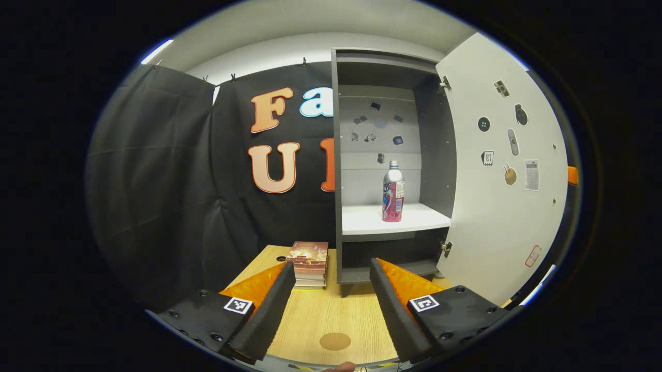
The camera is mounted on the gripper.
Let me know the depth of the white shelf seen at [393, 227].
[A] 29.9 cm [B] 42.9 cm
B
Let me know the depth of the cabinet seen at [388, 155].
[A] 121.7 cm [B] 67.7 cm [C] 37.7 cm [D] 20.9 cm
B
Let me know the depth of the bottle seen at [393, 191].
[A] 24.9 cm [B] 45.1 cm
B
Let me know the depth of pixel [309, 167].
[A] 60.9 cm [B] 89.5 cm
B
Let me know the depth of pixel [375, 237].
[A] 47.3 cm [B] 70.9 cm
B
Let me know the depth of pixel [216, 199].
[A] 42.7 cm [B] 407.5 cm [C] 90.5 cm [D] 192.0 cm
C
